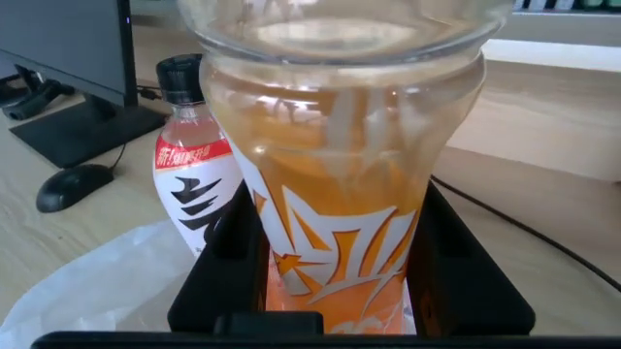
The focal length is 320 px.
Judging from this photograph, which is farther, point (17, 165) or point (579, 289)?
point (17, 165)

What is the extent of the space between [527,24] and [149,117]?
541 mm

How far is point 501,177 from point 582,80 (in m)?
0.124

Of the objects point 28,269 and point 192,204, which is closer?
point 192,204

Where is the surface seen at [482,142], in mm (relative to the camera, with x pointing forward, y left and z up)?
(417, -223, 42)

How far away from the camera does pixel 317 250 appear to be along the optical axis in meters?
0.079

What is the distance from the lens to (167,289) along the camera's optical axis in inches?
9.81

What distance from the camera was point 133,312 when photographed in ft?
0.761

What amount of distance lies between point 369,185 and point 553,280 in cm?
29.1

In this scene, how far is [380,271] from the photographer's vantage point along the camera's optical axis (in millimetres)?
84

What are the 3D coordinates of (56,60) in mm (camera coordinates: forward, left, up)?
(442, 349, 157)

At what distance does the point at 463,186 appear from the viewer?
1.245 feet

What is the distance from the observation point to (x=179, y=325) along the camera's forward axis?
0.213ft

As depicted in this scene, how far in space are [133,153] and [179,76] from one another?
39.2 centimetres

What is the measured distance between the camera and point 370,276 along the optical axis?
0.084 meters

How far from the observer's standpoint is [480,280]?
7.0cm

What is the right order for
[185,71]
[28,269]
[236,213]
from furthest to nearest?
[28,269]
[185,71]
[236,213]

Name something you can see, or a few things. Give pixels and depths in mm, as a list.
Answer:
- pink bottle (194, 184): 151 mm
- orange bottle (339, 194): 70 mm
